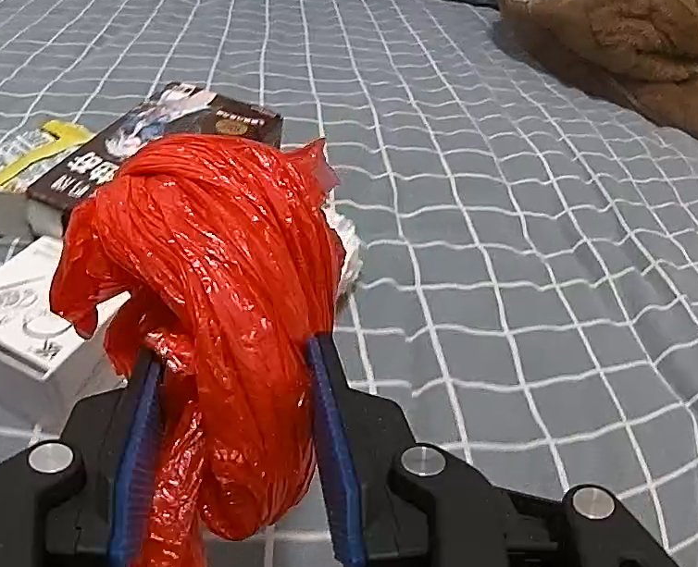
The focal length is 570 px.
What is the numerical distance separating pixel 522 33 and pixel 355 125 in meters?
0.38

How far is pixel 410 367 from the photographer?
282 millimetres

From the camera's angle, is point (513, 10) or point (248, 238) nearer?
point (248, 238)

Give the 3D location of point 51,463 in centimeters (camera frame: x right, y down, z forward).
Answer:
(-4.0, 2.7, 7.0)

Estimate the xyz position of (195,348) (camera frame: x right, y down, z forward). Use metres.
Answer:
(-0.029, 0.013, 0.105)

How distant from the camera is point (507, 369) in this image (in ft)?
0.97

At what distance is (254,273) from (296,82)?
1.485 feet

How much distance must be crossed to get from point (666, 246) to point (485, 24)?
54.9cm

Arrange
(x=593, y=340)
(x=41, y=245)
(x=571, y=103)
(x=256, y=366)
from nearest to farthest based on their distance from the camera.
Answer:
(x=256, y=366)
(x=41, y=245)
(x=593, y=340)
(x=571, y=103)

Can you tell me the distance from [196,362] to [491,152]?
16.22 inches

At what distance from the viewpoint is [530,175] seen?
44.7 cm

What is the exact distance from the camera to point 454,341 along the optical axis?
30.3 cm

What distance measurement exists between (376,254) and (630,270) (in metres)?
0.19

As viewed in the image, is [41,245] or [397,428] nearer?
[397,428]

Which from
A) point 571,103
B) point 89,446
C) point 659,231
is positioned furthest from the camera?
point 571,103

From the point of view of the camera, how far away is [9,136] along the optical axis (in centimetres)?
37.2

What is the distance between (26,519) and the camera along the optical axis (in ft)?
0.20

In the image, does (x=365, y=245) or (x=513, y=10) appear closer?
(x=365, y=245)

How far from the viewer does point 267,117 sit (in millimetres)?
352

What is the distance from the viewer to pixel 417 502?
76 mm

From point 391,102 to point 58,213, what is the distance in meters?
0.34

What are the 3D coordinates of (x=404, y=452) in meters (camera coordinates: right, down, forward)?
(0.009, 0.025, 0.082)

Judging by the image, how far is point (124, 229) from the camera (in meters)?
0.11
